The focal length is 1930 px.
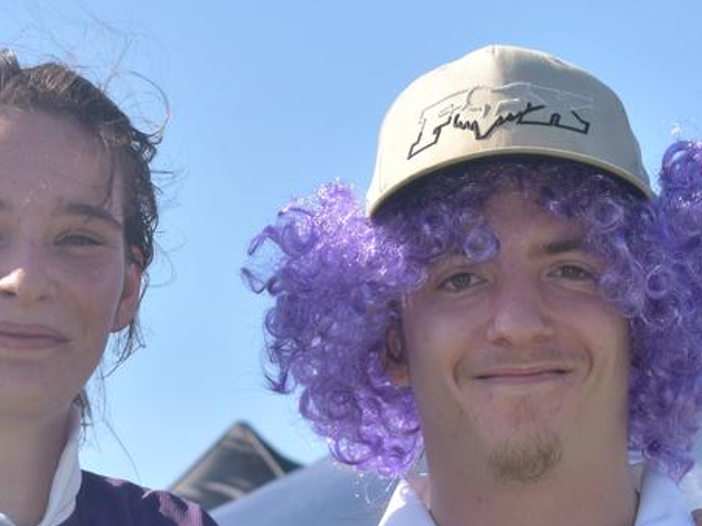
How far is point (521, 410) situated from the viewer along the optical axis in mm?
2766

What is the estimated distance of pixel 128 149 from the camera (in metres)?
3.17

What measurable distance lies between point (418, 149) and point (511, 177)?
0.49ft

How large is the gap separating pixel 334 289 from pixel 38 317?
571 millimetres

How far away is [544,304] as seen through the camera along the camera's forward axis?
9.36 ft

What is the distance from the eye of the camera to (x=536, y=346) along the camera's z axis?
2.80m

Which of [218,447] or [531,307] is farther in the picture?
[218,447]

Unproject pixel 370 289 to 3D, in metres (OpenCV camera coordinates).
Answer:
(0.03, 0.04, 3.11)

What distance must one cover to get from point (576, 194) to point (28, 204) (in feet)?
2.72

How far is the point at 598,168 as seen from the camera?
2896mm

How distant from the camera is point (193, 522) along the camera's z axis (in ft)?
10.1

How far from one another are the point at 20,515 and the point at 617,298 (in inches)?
37.3

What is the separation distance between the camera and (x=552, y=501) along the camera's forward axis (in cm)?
281

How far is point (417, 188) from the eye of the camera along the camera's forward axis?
2981 millimetres

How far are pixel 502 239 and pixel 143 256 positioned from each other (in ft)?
2.18

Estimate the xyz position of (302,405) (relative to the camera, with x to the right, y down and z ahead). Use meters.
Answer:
(-0.09, 0.25, 3.38)

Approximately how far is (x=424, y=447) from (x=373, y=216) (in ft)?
1.22

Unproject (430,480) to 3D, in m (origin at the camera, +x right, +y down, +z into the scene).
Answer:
(0.12, 0.33, 2.93)

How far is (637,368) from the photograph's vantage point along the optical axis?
125 inches

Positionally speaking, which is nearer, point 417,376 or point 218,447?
point 417,376
